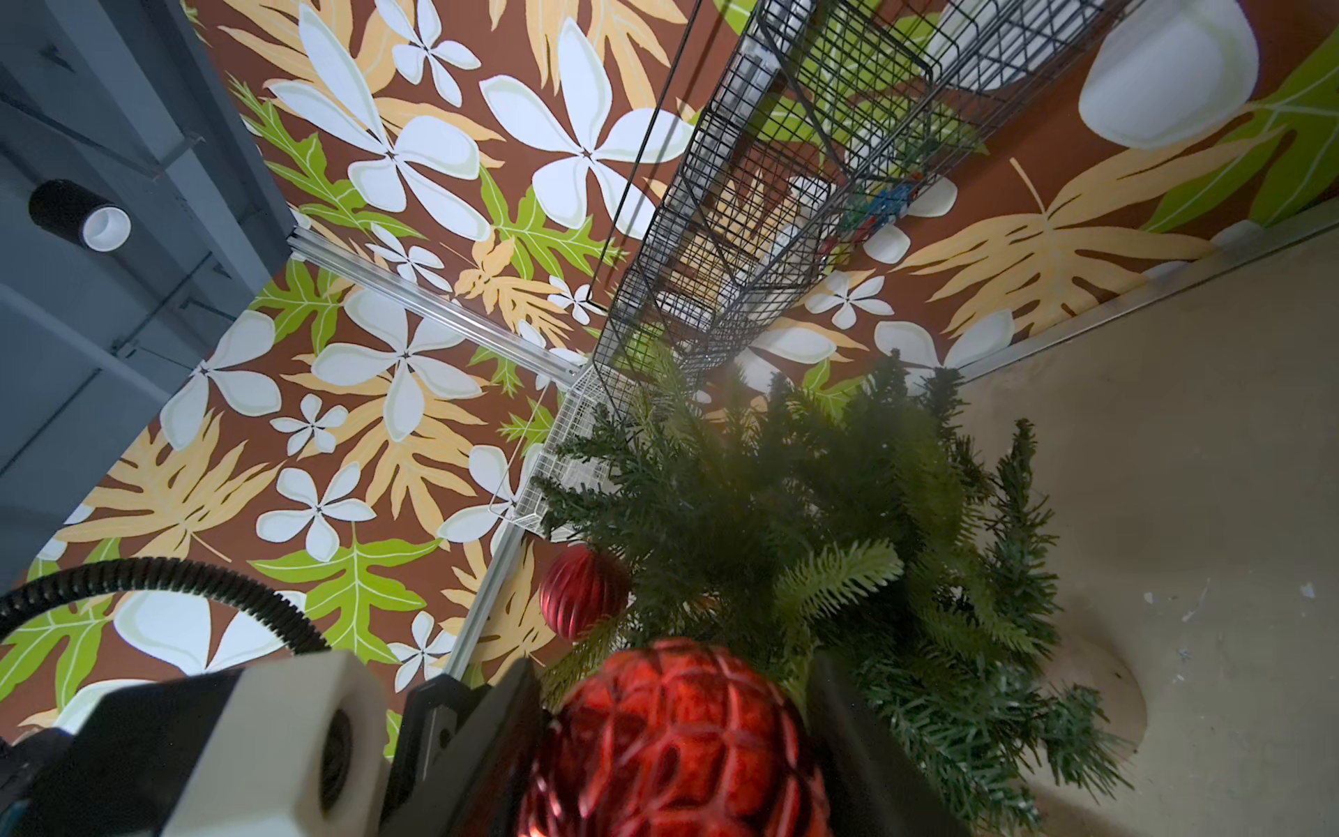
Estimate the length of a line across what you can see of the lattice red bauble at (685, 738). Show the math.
Physical size ≈ 4.3 cm
Edge pixels: (543, 738), (806, 738)
Size in the image = 806 - 543 = 263 px
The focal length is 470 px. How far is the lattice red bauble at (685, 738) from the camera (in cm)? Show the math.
Distance from the camera = focal length × physical size / size in the image = 470 × 4.3 / 263 = 7.7 cm
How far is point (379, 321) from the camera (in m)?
0.845
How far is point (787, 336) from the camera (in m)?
0.658
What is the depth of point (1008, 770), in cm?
19.4
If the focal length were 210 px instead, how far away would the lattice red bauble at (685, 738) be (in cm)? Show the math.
Distance from the camera = focal length × physical size / size in the image = 210 × 4.3 / 263 = 3.4 cm
